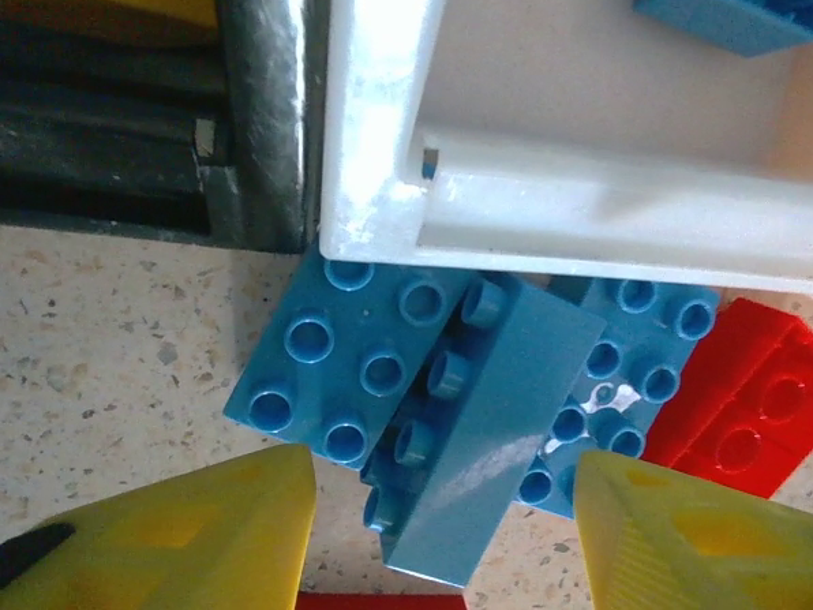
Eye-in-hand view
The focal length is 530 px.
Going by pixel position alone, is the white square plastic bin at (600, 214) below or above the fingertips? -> above
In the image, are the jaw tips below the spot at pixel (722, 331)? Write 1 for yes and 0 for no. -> 1
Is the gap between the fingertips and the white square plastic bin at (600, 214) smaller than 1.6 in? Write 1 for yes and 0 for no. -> 0
